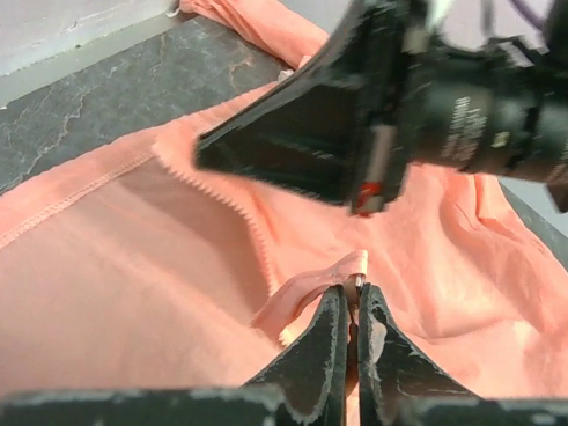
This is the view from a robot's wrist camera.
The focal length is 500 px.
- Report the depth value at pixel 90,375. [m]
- 0.242 meters
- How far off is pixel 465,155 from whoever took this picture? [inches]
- 8.9 inches
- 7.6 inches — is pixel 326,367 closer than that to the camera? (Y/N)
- Y
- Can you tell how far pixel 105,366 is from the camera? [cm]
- 24.8 centimeters
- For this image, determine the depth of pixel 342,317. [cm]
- 11.3 centimeters
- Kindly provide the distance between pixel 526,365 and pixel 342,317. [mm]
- 349 millimeters
